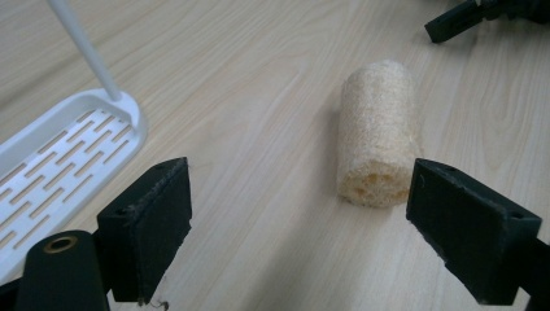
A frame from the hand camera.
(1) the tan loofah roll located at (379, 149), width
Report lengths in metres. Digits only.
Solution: 0.042
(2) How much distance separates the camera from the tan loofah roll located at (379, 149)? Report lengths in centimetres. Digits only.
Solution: 14.3
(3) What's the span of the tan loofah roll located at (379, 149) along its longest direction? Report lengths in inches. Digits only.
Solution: 3.5
